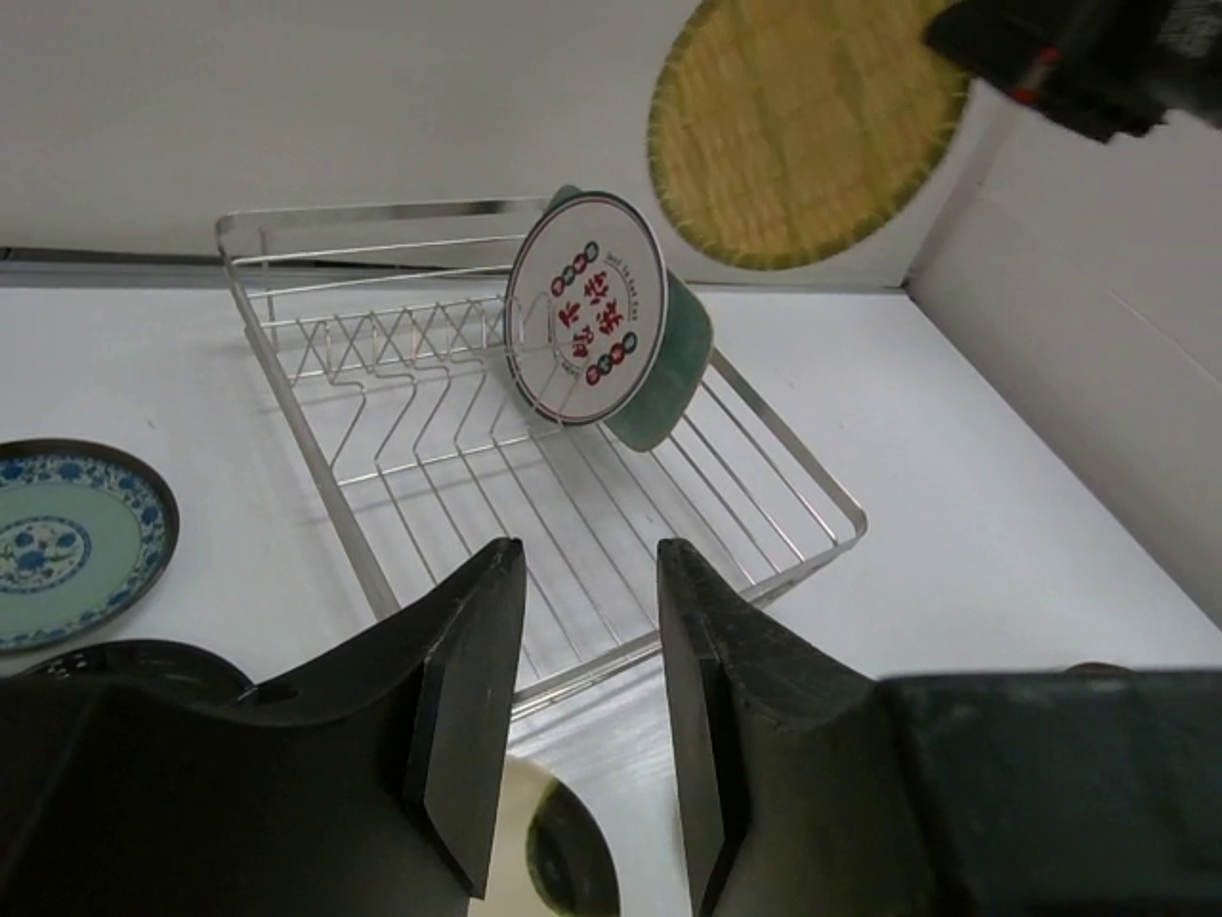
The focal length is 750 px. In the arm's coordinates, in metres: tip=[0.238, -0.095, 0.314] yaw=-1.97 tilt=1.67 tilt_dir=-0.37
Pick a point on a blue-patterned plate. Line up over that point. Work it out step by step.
Blue-patterned plate: pixel (86, 511)
Spot straight below the gripper: below the picture
Offset right in the picture ≈ -0.243 m
Offset up in the picture ≈ 0.206 m
Picture right, in the arm's axes = (cos(yaw), sin(yaw)) = (cos(-1.97), sin(-1.97)) = (-0.389, -0.921)
Picture up, in the arm's axes = (-sin(yaw), cos(yaw)) = (0.921, -0.389)
Move = offset right × picture right + offset up × picture up = -0.243 × (-0.389, -0.921) + 0.206 × (0.921, -0.389) = (0.284, 0.144) m
New position = tip + move = (0.238, -0.095) + (0.284, 0.144) = (0.522, 0.049) m
Length of the move = √(0.284² + 0.144²) = 0.318 m
Lined up to begin with (within 0.02 m)? 0.318 ≥ 0.02, so no
